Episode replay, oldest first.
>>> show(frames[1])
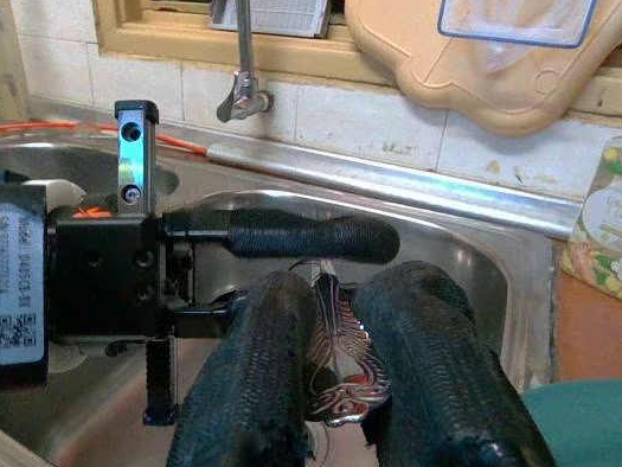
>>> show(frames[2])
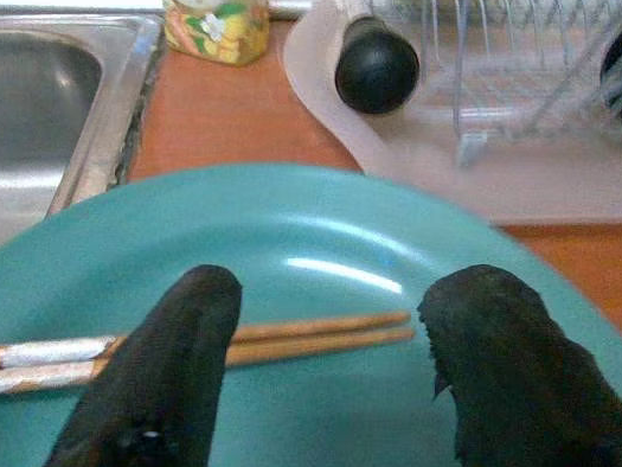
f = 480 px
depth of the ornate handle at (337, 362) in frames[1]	3.6 in
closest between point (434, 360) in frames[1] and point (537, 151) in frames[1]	point (434, 360) in frames[1]
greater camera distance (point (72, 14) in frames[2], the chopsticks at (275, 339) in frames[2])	point (72, 14) in frames[2]
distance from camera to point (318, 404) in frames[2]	6.1 in
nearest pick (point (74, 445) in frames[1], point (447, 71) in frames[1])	point (74, 445) in frames[1]
